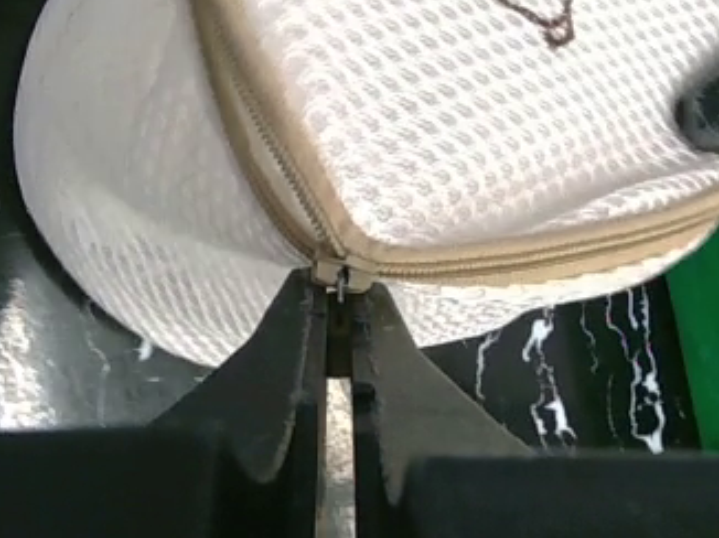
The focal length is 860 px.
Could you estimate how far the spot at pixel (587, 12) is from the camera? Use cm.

It's 17.6 cm away.

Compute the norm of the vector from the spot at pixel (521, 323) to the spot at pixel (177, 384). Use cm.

About 16.0 cm.

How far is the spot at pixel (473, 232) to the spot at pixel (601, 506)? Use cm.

That's roughly 11.4 cm.

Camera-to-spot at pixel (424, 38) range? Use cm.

Roughly 15.1 cm.

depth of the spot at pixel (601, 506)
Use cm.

I'd estimate 3.4 cm.

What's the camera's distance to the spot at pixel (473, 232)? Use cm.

The spot at pixel (473, 232) sits about 14.6 cm away.

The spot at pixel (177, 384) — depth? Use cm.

Maybe 29.4 cm.

